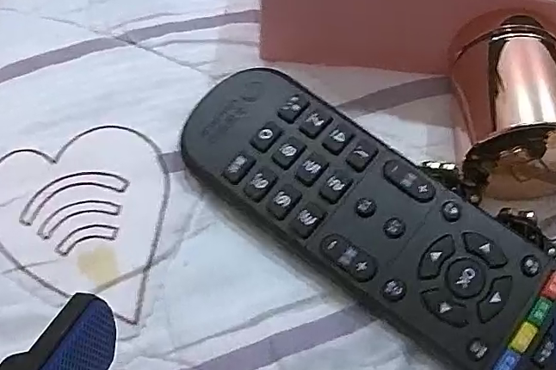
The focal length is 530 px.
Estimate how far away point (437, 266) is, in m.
0.14
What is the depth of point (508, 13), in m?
0.18
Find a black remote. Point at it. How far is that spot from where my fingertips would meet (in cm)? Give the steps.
Where the fingertips would meet: pixel (328, 282), depth ≈ 13.1 cm
Black remote: pixel (421, 255), depth ≈ 14.4 cm
Ahead = object depth − fingertip depth = 14.4 − 13.1 = 1.3 cm
Right of the fingertips ≈ 2.6 cm
Down from the fingertips ≈ -0.4 cm
Distance = √(ahead² + right² + down²) = √(1.3² + 2.6² + (-0.4)²) = 2.9 cm
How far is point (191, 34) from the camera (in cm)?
19.9
